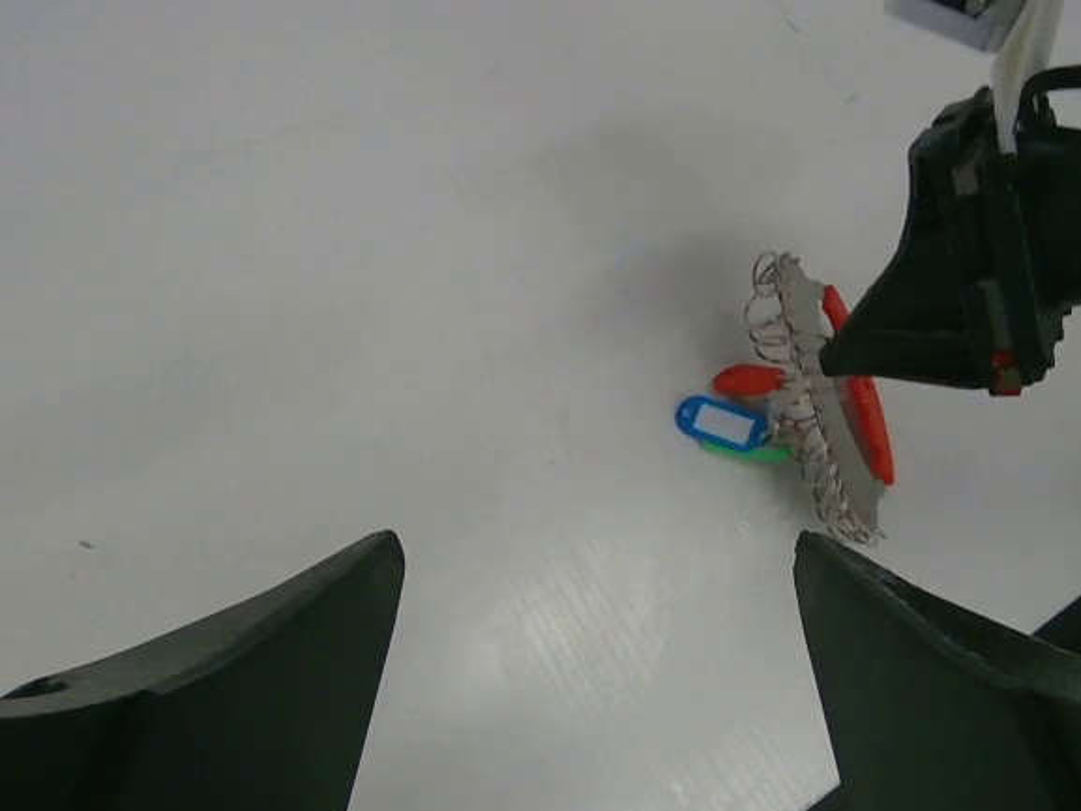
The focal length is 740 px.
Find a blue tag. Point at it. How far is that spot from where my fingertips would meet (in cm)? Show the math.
Where the fingertips would meet: at (595, 545), depth ≈ 14.9 cm
Blue tag: at (739, 429), depth ≈ 38.9 cm
Ahead = object depth − fingertip depth = 38.9 − 14.9 = 24.0 cm
Right of the fingertips ≈ 7.3 cm
Down from the fingertips ≈ -3.4 cm
Distance = √(ahead² + right² + down²) = √(24.0² + 7.3² + (-3.4)²) = 25.3 cm
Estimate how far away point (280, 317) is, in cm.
36.6
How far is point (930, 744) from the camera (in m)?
0.088
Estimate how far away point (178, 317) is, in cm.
35.5
